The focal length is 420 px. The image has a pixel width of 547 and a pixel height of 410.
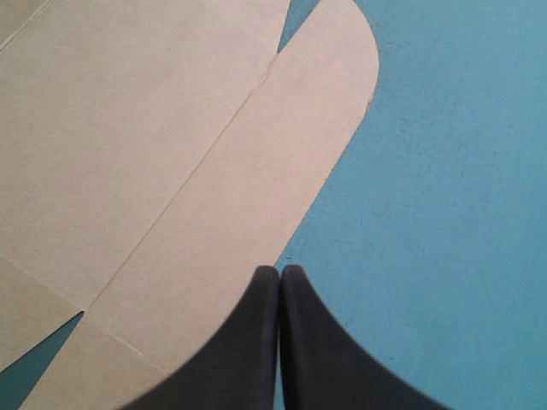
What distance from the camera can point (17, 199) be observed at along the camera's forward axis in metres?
0.306

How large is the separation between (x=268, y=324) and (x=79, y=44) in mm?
332

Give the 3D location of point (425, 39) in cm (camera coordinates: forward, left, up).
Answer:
(44.3, -15.8, 15.1)

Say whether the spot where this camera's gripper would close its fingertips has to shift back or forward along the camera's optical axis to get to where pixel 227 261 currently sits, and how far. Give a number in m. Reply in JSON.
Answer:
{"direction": "forward", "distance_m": 0.203}

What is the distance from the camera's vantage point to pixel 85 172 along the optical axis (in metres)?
0.319

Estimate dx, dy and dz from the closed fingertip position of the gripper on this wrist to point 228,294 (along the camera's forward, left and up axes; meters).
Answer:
(0.197, 0.035, -0.050)

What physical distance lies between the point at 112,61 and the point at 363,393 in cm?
34.3

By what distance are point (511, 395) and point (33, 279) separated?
37.6 centimetres

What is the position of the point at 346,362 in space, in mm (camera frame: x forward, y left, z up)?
(73, -13, -31)

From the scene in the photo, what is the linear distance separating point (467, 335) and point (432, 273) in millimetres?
55

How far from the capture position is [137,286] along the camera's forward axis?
30.4 centimetres

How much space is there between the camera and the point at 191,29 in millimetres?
372

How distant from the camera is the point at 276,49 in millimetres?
391

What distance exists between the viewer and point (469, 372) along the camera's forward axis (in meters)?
0.344

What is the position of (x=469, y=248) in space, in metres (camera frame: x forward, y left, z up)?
(0.377, -0.174, -0.057)

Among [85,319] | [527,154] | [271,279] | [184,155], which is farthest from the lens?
[527,154]

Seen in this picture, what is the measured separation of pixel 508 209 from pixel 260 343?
0.387m

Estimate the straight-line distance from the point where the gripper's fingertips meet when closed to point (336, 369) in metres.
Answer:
0.053

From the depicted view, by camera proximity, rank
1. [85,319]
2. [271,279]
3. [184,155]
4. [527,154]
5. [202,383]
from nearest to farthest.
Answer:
[202,383]
[271,279]
[85,319]
[184,155]
[527,154]

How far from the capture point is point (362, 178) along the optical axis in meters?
0.381

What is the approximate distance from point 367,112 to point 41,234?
0.293 metres

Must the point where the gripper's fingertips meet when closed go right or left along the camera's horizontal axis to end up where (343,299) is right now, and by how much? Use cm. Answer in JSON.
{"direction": "right", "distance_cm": 5.6}

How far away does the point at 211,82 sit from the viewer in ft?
1.178

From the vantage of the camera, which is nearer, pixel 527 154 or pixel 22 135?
pixel 22 135

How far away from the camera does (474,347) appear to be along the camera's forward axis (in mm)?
351

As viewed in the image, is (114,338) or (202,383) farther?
(114,338)

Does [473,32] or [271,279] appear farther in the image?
[473,32]
